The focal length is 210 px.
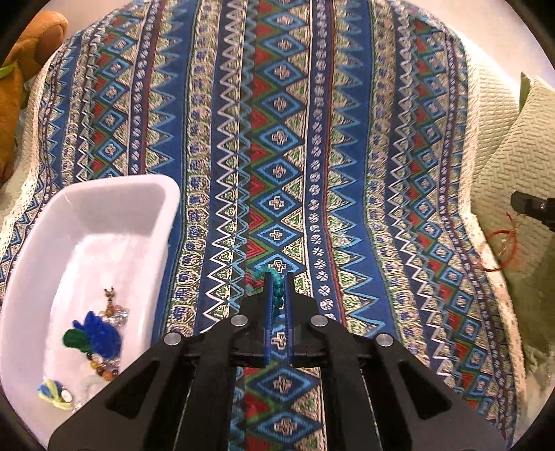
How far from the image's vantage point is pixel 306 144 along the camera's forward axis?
0.719ft

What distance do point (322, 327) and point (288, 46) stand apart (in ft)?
0.809

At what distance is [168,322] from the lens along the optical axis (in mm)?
156

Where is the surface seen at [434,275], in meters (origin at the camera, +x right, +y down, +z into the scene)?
(0.179, 0.055, 0.191)

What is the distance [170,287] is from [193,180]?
0.366 ft

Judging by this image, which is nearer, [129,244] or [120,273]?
[120,273]

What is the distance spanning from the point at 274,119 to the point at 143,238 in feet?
0.637

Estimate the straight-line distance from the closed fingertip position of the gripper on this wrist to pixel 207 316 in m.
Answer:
0.079

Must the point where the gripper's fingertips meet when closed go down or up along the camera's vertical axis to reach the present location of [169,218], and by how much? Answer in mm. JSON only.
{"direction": "up", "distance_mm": 41}

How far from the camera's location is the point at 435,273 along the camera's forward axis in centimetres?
19.2

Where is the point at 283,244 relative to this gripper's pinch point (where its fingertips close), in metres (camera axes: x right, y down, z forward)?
(0.007, -0.017, 0.085)

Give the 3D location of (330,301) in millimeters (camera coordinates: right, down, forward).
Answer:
(46, 66, 177)

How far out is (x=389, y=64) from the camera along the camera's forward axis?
17.4 centimetres

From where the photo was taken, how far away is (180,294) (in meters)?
0.175

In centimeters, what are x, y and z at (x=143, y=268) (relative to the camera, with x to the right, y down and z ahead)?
(-8.7, 2.7, 11.7)

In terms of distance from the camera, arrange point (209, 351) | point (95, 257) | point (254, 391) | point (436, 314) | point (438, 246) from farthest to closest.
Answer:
point (438, 246)
point (95, 257)
point (436, 314)
point (254, 391)
point (209, 351)

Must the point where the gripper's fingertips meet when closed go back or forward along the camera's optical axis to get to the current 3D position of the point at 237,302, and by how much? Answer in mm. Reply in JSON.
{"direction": "forward", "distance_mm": 43}

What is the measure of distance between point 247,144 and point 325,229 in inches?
4.85

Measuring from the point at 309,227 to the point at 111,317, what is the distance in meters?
0.228

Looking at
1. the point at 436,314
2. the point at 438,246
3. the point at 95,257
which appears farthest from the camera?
the point at 438,246

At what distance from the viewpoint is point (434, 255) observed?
8.21 inches

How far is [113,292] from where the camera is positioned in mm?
163

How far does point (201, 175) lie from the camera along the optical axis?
0.211m

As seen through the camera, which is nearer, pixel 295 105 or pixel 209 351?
pixel 209 351

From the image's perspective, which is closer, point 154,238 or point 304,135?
point 154,238

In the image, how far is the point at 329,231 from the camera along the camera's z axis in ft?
0.746

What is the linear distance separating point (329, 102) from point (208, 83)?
131 mm
